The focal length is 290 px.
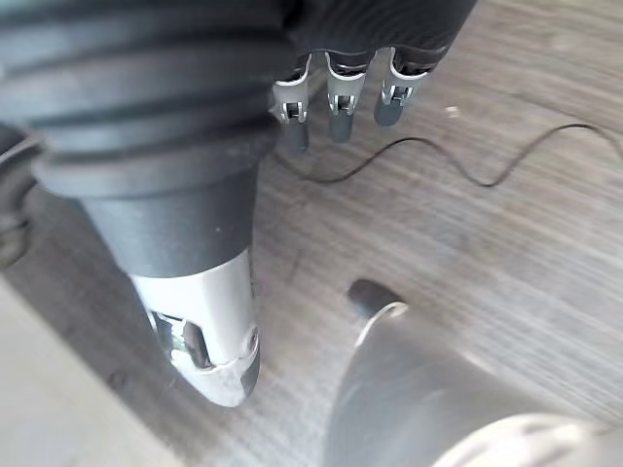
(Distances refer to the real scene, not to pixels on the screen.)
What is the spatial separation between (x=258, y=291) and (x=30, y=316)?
2.156 ft

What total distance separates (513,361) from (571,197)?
1.103 ft

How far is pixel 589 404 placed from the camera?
488 millimetres

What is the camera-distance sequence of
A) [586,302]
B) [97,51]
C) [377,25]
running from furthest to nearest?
[586,302], [377,25], [97,51]

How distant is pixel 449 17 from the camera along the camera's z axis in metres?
0.07

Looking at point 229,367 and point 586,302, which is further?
point 586,302

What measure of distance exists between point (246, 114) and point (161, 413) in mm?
773

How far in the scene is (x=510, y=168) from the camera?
0.60 m

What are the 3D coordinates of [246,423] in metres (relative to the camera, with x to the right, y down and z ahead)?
(-0.116, 0.363, 0.595)

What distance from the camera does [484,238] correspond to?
1.898 feet

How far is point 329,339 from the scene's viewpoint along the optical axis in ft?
1.95

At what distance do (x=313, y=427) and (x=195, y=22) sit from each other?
0.65 m

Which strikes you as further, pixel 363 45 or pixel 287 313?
pixel 287 313

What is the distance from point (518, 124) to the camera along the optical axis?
61.9cm

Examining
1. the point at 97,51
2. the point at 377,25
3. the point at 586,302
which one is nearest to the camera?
the point at 97,51

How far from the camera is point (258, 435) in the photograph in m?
0.58

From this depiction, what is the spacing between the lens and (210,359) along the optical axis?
66 millimetres

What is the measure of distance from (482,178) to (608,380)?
0.42 metres

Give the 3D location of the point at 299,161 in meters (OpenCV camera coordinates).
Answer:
(-0.011, -0.197, 0.696)

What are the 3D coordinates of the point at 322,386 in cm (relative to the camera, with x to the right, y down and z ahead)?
(3.7, 28.0, 57.9)

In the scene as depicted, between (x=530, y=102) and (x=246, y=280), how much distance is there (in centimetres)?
81.3

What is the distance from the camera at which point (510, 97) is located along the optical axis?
63.6 cm

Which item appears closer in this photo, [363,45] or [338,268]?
[363,45]
